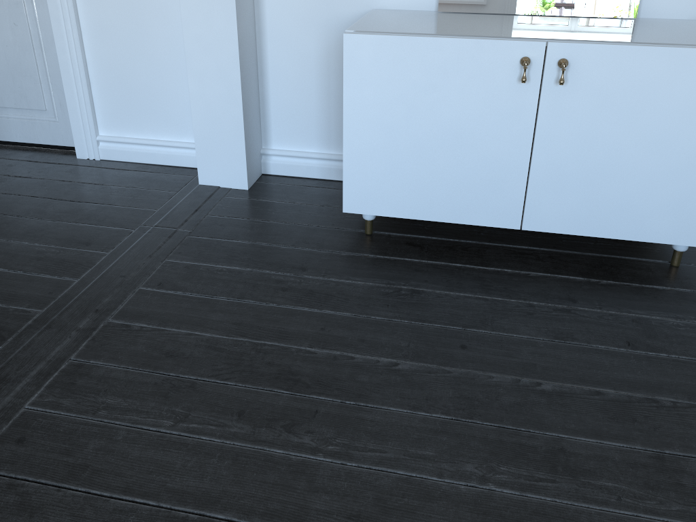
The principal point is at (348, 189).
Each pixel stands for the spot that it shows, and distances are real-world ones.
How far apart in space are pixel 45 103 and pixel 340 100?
4.83 feet

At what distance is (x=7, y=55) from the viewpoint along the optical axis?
9.22 feet

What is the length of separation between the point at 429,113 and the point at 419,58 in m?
0.18

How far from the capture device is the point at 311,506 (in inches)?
46.0

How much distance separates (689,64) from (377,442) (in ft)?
4.31

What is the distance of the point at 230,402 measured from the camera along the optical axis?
56.0 inches

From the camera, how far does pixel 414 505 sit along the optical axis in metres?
1.17

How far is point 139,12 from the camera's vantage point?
8.32 ft

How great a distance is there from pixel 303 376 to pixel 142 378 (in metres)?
0.40

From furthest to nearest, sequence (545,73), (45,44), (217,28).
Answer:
(45,44) > (217,28) > (545,73)

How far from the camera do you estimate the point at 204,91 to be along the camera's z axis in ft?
7.87

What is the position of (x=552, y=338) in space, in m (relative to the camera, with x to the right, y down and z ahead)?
(0.56, 0.41, 1.65)

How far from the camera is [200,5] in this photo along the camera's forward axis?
7.42 feet

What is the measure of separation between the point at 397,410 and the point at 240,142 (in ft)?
4.56

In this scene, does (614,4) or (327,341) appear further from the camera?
(614,4)

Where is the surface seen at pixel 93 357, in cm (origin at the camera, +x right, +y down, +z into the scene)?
(-67, 44, 156)

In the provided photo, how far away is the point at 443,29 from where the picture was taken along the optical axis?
6.00 meters

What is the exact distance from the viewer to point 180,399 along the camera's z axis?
1.43 meters

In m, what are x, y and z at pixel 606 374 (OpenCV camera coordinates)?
(0.66, 0.47, 1.52)

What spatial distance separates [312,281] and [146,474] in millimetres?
788

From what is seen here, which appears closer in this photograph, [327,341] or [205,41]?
[327,341]

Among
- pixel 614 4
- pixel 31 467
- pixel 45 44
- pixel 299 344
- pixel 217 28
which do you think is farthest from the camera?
pixel 45 44

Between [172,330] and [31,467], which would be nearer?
[31,467]
